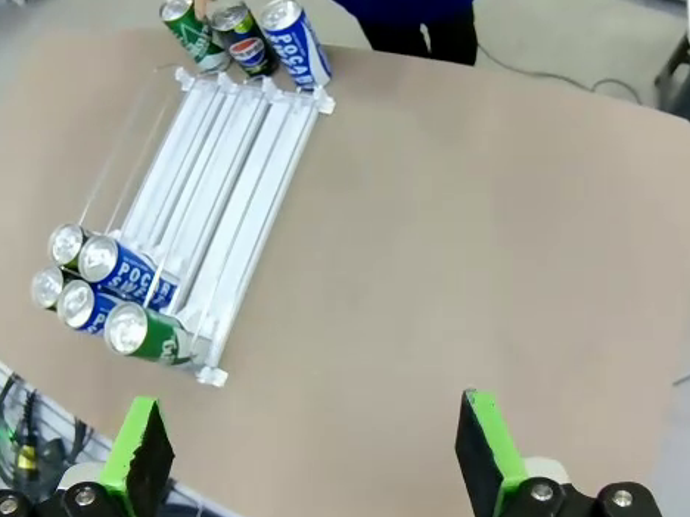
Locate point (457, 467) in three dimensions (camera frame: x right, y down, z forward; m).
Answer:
(0.115, 0.212, 0.508)

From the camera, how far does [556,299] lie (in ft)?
1.743

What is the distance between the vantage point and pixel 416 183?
1.993ft

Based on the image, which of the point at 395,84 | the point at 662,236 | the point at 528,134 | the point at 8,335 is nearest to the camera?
the point at 662,236

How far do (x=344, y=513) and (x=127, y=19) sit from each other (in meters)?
2.353

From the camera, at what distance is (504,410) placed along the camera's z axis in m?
0.514

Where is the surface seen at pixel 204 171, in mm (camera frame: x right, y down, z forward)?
(-184, -113, 679)

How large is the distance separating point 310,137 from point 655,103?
1368 mm

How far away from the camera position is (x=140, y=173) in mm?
715

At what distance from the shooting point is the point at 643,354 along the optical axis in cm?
49.1

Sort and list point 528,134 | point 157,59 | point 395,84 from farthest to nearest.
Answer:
point 157,59
point 395,84
point 528,134

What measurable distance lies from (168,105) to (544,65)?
1.331 meters

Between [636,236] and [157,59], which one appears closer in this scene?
[636,236]

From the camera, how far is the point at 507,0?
1.714 m

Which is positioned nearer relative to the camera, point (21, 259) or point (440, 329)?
point (440, 329)

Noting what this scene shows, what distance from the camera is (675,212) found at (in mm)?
521

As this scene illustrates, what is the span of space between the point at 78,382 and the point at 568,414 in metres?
0.601

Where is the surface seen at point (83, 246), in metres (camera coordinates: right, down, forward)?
(-0.293, -0.011, 0.553)

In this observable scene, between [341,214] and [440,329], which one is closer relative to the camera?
[440,329]

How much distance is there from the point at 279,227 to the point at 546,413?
14.43 inches

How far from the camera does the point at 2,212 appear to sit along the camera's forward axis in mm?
783

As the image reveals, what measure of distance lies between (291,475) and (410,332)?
7.95 inches

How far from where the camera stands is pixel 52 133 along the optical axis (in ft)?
2.622
